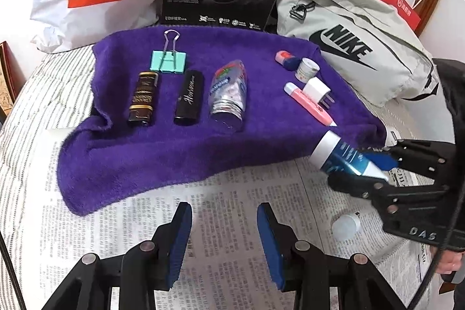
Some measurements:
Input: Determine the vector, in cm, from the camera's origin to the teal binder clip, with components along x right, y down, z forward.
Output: (-6.8, -11.8, 21.9)
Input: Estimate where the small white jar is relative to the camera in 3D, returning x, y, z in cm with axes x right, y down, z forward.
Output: (12.3, -13.1, 26.1)
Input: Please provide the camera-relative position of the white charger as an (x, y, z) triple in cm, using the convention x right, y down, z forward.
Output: (12.5, -8.7, 23.8)
